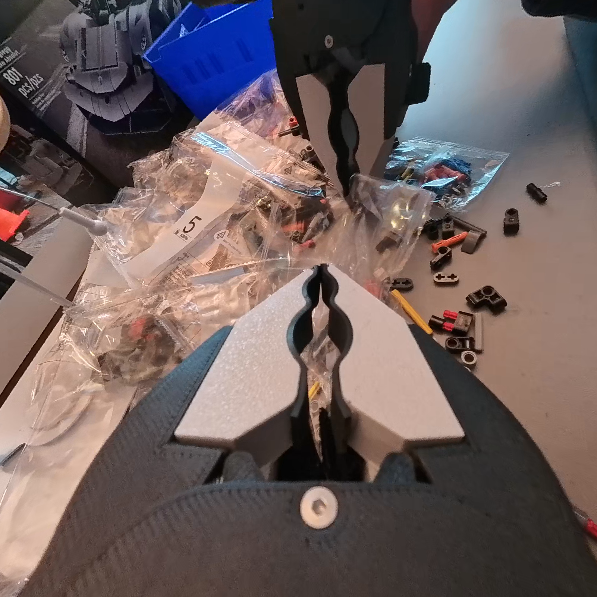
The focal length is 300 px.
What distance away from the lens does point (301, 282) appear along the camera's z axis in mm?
117

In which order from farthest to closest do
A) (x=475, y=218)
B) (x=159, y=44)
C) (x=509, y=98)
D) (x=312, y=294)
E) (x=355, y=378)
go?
(x=159, y=44) → (x=509, y=98) → (x=475, y=218) → (x=312, y=294) → (x=355, y=378)

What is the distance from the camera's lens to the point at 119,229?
0.318 metres

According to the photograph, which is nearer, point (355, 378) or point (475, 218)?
point (355, 378)

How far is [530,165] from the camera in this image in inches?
8.13

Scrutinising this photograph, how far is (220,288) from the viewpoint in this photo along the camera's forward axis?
22.9cm

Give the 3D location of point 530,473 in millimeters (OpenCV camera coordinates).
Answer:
(44, 33, 54)

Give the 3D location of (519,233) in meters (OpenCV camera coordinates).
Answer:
(0.145, -0.043, 0.185)

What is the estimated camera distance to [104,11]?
0.404 metres

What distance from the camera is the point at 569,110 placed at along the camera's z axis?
0.216 metres

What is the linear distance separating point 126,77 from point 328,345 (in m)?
0.481

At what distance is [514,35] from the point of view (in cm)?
28.7

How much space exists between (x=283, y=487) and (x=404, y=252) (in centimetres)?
19.4

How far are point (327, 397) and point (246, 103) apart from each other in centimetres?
38.1

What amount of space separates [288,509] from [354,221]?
23.1 centimetres

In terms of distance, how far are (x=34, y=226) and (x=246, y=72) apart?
3168 millimetres

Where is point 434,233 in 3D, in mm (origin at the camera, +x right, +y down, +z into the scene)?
(98, -46, 206)

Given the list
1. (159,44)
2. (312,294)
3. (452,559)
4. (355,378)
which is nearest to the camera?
(452,559)

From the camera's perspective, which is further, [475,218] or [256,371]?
[475,218]

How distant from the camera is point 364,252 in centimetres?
23.1

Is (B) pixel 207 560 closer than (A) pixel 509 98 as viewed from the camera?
Yes

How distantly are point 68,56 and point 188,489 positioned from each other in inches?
20.12

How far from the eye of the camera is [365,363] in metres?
0.080
